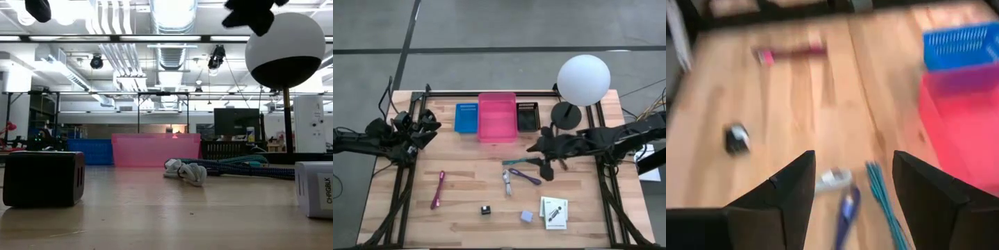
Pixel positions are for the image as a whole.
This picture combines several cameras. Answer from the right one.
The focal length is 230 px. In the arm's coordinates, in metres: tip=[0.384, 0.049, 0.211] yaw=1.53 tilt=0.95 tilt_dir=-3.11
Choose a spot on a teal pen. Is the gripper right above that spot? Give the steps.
Teal pen: pixel (883, 201)
Going straight down, the gripper lands at: (863, 233)
Offset right in the picture ≈ 0.029 m
Offset up in the picture ≈ 0.039 m
Picture right, in the arm's axes = (cos(yaw), sin(yaw)) = (cos(1.53), sin(1.53)) = (0.041, 0.999)
Picture up, in the arm's axes = (-sin(yaw), cos(yaw)) = (-0.999, 0.041)
Move = offset right × picture right + offset up × picture up = 0.029 × (0.041, 0.999) + 0.039 × (-0.999, 0.041) = (-0.038, 0.031) m
Goal = tip + move = (0.384, 0.049) + (-0.038, 0.031) = (0.346, 0.080) m
Distance to move = √((-0.038)² + 0.031²) = 0.049 m
Lined up (within 0.02 m)? 0.049 ≥ 0.02, so no
